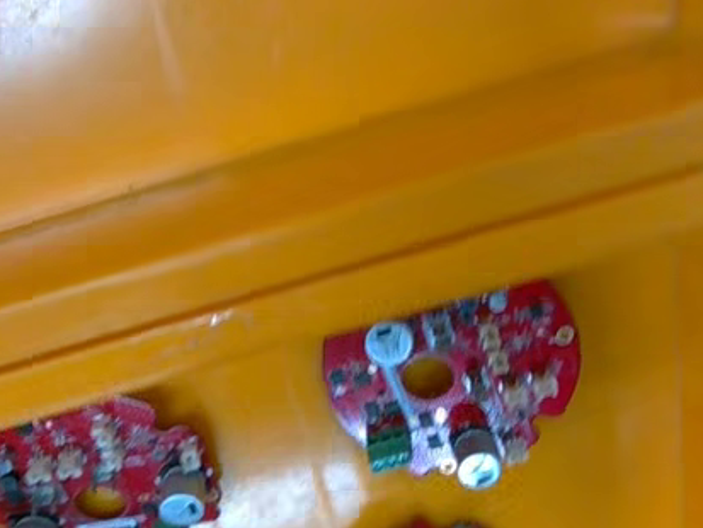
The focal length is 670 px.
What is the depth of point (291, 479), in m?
0.27
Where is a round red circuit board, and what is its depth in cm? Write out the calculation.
Location: (494, 367)
Edge pixels: (347, 428), (580, 363)
Size in the image = sqrt((580 - 347)^2 + (428 - 363)^2) = 242 px
True size ≈ 8.8 cm
Distance from the camera = focal length * true size / size in the image = 670 * 8.8 / 242 = 24.4 cm
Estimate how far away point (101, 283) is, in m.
0.16
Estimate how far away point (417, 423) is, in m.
0.25
